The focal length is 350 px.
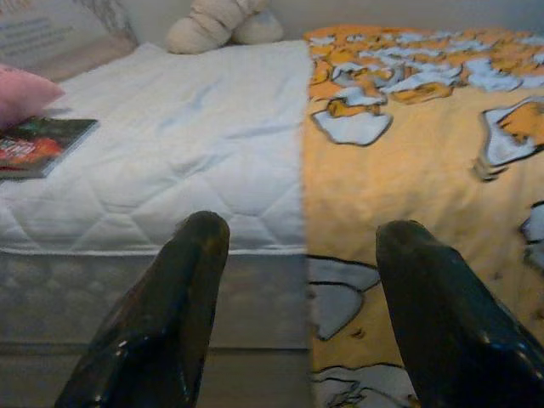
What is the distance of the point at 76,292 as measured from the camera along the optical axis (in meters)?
0.571

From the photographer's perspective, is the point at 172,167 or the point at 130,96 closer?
the point at 172,167

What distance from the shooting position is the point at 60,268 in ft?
1.792

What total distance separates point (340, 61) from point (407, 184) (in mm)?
616

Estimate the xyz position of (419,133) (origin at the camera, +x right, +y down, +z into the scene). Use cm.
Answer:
(22.1, -10.5, 52.8)

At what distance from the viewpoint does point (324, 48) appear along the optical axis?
3.843ft

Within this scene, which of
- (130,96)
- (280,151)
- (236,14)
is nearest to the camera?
(280,151)

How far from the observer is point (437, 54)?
990mm

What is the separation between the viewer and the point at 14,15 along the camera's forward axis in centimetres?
96.6

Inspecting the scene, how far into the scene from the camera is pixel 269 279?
1.658ft

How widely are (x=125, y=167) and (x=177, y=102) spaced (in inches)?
11.53

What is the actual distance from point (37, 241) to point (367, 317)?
0.508 m

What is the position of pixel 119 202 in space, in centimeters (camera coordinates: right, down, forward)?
(-23.2, 0.0, 51.6)

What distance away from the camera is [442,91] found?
2.213ft

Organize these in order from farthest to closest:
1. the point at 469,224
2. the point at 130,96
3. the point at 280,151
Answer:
the point at 130,96, the point at 280,151, the point at 469,224

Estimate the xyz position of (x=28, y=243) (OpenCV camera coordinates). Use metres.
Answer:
(-0.380, 0.063, 0.532)

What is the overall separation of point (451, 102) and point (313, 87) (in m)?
0.297

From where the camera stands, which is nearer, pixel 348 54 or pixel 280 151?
pixel 280 151

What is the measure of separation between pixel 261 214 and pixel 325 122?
0.206 meters

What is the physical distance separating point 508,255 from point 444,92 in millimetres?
360

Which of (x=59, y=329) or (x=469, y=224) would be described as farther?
(x=59, y=329)

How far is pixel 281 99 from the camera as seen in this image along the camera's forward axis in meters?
0.745

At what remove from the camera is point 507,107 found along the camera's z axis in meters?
0.581
